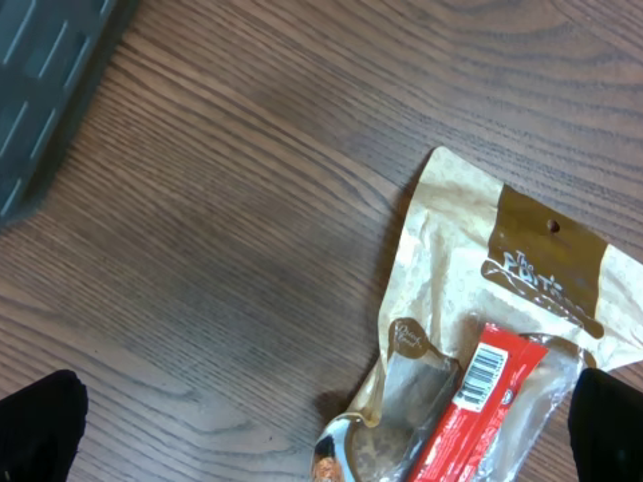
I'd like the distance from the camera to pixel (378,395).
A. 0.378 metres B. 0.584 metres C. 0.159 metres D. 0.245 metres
D.
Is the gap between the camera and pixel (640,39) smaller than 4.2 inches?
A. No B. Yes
A.
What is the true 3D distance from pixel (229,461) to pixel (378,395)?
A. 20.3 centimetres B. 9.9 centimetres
B.
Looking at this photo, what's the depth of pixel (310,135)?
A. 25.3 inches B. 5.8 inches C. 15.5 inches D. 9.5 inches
D.
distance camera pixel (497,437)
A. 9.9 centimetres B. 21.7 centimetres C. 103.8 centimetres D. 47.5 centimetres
B.
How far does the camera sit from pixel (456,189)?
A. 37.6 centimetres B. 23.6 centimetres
B.
